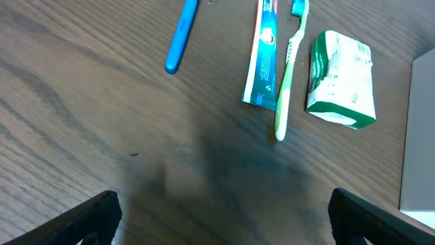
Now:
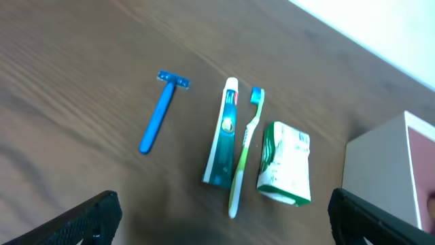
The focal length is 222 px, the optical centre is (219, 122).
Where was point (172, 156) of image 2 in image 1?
[205, 76]
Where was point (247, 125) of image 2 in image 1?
[290, 39]
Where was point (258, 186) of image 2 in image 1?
[309, 105]
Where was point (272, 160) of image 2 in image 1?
[326, 75]
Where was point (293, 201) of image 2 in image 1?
[353, 122]
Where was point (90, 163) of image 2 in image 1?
[111, 84]
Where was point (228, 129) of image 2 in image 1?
[268, 41]
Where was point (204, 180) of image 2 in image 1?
[245, 99]
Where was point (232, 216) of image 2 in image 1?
[279, 139]
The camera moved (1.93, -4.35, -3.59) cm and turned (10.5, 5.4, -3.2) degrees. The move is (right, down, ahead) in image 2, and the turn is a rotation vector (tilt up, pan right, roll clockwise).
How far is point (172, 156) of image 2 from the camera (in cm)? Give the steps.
Same point in image 1: (205, 76)
Lens distortion: small
Corrected for the turn = (205, 76) rotated by (-10.5, -5.4, 3.2) degrees = (186, 116)
Parallax in y = 116 - 156 = -40 px
Pixels from centre = 116 - 122 = -6 px
Depth = (focal length · move down - pixels from centre · move ahead) / parallax = (222 · (-4.35) - (-6) · (-3.59)) / (-40) = (-965.7 - 21.54) / (-40) = -987.24 / (-40) = 24.7 cm
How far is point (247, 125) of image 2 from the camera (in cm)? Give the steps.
Same point in image 1: (290, 39)
Lens distortion: small
Corrected for the turn = (290, 39) rotated by (-10.5, -5.4, 3.2) degrees = (268, 87)
Parallax in y = 87 - 125 = -38 px
Pixels from centre = 87 - 122 = -35 px
Depth = (focal length · move down - pixels from centre · move ahead) / parallax = (222 · (-4.35) - (-35) · (-3.59)) / (-38) = (-965.7 - 125.65) / (-38) = -1091.35 / (-38) = 28.7 cm
